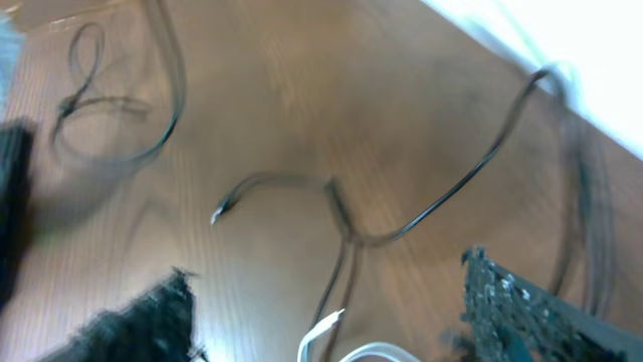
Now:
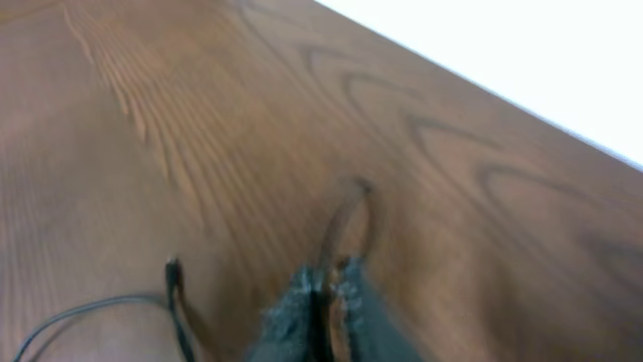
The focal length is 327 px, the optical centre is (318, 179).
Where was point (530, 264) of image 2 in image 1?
[628, 291]
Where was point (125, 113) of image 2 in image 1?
[279, 79]
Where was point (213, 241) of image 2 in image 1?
[345, 198]
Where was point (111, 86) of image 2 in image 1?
[269, 54]
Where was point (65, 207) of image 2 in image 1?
[230, 143]
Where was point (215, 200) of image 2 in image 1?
[350, 167]
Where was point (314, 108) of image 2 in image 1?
[444, 110]
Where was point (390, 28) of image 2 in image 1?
[528, 52]
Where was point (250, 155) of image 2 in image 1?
[383, 137]
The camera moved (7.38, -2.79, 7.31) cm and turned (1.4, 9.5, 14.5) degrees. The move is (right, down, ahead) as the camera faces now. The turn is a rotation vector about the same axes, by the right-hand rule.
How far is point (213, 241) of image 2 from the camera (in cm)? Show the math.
Match in image 1: (345, 198)
Lens distortion: small
Corrected for the turn = (345, 198) rotated by (-1.4, -9.5, -14.5) degrees = (296, 205)
Parallax in x = 296 - 213 = 83 px
Pixels from centre = 296 - 318 = -22 px
Depth = (focal length · move right - pixels from centre · move ahead) / parallax = (327 · 7.38 - (-22) · 7.31) / 83 = (2413.26 - (-160.82)) / 83 = 2574.08 / 83 = 31.0 cm
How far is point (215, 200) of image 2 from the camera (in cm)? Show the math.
Match in image 1: (350, 167)
Lens distortion: small
Corrected for the turn = (350, 167) rotated by (-1.4, -9.5, -14.5) degrees = (293, 174)
Parallax in x = 293 - 215 = 78 px
Pixels from centre = 293 - 318 = -25 px
Depth = (focal length · move right - pixels from centre · move ahead) / parallax = (327 · 7.38 - (-25) · 7.31) / 78 = (2413.26 - (-182.75)) / 78 = 2596.01 / 78 = 33.3 cm
